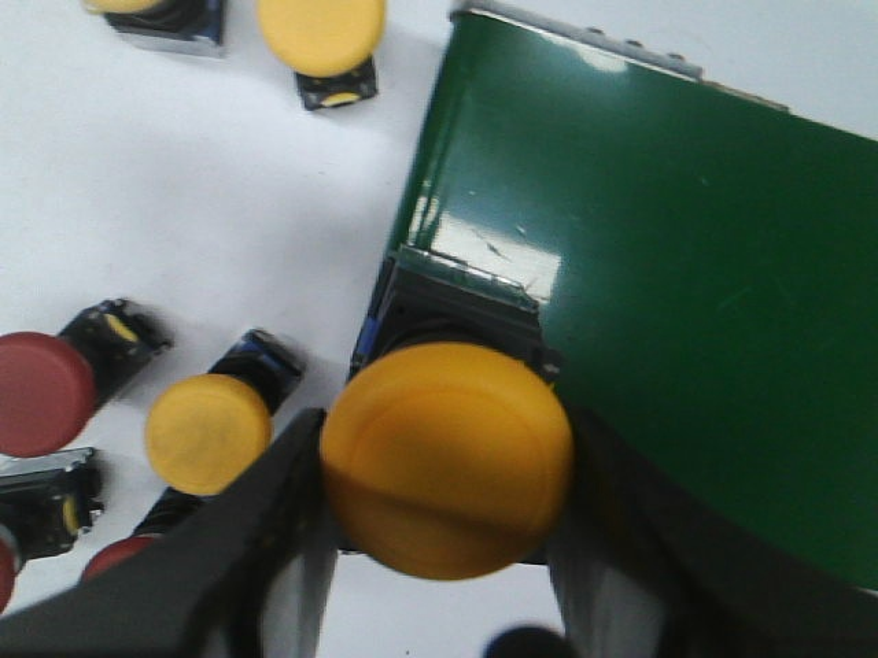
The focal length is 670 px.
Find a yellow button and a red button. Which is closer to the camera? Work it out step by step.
Yellow button: pixel (446, 442), depth ≈ 10.2 cm
Red button: pixel (47, 380), depth ≈ 19.9 cm
Depths: 10.2 < 19.9
Answer: yellow button
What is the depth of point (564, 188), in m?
0.213
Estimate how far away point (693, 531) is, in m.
0.078
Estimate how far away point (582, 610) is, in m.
0.104
